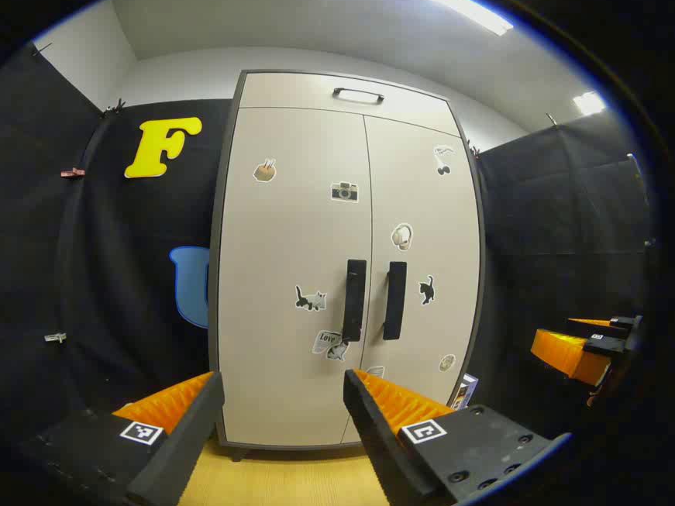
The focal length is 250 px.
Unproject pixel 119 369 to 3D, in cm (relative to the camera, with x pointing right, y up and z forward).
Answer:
(-81.5, -53.4, 58.3)

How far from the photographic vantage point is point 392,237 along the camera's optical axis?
454 mm

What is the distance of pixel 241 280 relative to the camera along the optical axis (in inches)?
15.05

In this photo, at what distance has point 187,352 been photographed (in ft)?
2.278

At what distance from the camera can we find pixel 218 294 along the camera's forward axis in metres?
0.371

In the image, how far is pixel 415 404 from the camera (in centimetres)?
10.0

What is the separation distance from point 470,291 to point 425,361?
192mm

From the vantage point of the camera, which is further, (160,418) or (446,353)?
(446,353)

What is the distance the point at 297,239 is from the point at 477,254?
1.318 feet

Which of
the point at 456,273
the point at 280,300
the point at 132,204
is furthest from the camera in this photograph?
the point at 132,204

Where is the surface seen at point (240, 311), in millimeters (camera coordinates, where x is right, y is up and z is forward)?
(-158, -113, 379)

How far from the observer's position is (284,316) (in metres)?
0.396

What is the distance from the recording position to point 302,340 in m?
0.402

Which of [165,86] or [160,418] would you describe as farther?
[165,86]

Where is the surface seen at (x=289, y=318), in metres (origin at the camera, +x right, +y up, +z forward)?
(-0.078, -0.126, 0.398)

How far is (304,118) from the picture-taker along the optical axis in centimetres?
43.4

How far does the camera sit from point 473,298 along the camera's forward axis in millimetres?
491

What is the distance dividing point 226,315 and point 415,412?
362 mm

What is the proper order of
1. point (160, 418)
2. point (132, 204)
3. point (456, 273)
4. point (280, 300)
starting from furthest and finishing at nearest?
point (132, 204) → point (456, 273) → point (280, 300) → point (160, 418)

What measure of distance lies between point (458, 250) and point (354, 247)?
0.238 meters

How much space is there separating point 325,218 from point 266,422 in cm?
47.8

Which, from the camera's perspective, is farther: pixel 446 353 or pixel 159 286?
pixel 159 286

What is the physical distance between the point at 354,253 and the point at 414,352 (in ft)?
0.862
